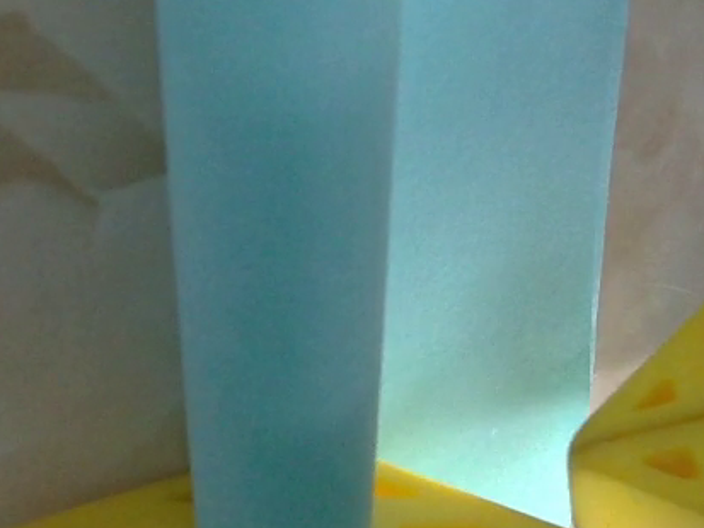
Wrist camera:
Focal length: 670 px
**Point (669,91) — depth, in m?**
0.110

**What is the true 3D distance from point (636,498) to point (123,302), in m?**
0.064

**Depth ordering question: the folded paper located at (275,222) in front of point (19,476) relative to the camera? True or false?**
true

